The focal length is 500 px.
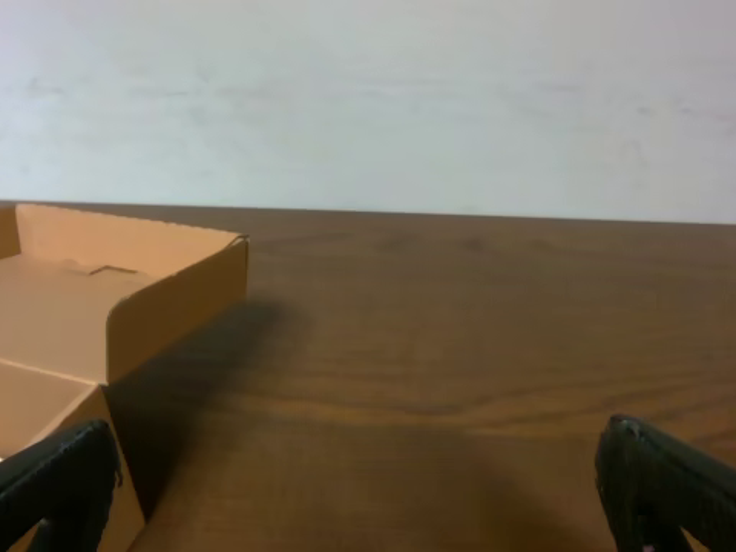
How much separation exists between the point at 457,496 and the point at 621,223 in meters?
0.452

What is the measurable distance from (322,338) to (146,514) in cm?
17.8

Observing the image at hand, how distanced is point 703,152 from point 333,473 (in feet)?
1.786

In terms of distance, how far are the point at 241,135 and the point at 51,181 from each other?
26.7 cm

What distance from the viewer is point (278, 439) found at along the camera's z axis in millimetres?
310

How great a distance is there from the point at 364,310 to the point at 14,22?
0.510m

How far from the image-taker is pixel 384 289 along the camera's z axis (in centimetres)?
46.7

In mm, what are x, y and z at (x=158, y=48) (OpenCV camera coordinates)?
(-232, -253, 540)

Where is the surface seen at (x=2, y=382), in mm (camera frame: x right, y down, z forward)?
(-155, 45, 204)

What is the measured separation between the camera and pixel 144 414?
324 mm

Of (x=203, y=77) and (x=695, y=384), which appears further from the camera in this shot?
(x=203, y=77)

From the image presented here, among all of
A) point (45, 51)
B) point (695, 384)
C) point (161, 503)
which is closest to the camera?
point (161, 503)

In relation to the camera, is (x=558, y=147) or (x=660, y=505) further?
(x=558, y=147)

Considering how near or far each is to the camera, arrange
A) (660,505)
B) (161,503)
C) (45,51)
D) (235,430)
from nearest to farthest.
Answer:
(660,505), (161,503), (235,430), (45,51)

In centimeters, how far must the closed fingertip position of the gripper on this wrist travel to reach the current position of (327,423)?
23.7

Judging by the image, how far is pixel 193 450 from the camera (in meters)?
0.301

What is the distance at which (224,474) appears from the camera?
0.940ft

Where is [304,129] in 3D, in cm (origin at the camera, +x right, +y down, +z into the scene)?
(-7.4, -17.0, 57.6)

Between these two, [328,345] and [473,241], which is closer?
[328,345]

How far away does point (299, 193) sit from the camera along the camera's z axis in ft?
2.017

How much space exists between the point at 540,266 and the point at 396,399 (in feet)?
0.810

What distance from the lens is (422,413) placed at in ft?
1.091

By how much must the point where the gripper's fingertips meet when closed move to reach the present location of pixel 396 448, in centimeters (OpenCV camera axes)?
(2.1, 7.2, 21.2)

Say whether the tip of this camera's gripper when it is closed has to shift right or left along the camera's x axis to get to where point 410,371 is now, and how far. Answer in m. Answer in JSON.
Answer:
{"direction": "right", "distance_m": 0.034}

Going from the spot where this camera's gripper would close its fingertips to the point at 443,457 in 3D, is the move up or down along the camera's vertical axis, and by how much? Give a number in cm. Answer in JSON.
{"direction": "down", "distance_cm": 7.5}

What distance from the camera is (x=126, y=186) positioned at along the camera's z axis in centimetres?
62.2

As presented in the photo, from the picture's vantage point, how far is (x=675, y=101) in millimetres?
540
